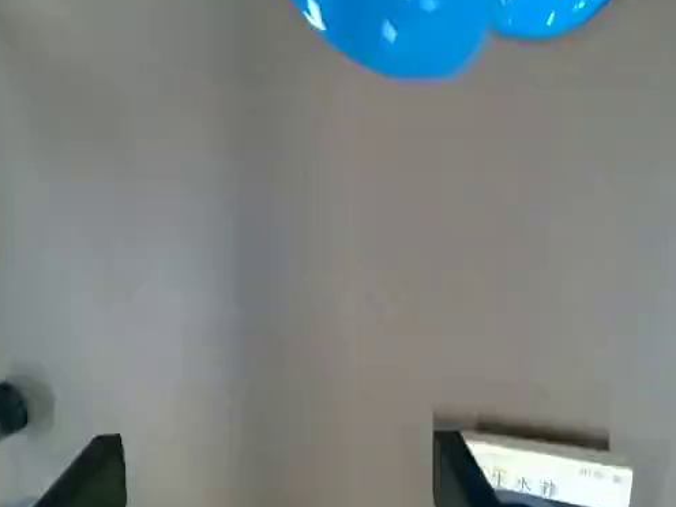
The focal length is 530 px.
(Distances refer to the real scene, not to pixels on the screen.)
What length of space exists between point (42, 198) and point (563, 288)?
655mm

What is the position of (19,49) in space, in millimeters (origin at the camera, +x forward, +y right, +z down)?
(673, -422, -271)

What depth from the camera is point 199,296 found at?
644mm

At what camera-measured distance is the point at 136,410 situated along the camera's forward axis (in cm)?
70.7

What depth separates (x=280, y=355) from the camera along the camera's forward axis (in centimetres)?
62.0

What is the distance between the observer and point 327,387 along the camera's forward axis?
60.7 cm

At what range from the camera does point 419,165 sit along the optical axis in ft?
1.75

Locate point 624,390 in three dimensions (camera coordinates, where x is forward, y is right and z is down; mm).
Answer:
(506, 269, 129)

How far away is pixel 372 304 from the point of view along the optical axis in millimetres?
573

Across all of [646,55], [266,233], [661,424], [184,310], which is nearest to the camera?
[646,55]

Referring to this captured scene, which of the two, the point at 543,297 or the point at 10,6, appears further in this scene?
the point at 10,6

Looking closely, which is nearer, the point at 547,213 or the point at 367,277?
the point at 547,213

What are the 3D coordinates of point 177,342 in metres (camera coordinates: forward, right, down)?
(0.666, -0.205, 0.114)

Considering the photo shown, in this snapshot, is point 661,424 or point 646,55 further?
point 661,424

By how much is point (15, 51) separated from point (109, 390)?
1.562ft

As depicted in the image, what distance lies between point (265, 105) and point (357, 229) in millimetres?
171

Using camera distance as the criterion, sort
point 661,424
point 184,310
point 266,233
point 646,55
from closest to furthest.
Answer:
point 646,55, point 661,424, point 266,233, point 184,310

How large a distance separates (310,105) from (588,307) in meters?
0.34

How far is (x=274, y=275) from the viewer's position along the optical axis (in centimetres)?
60.6

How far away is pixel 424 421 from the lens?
22.67 inches

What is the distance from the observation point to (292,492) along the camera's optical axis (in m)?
0.65

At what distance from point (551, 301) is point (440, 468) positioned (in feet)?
1.39

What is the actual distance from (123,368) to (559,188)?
22.83 inches
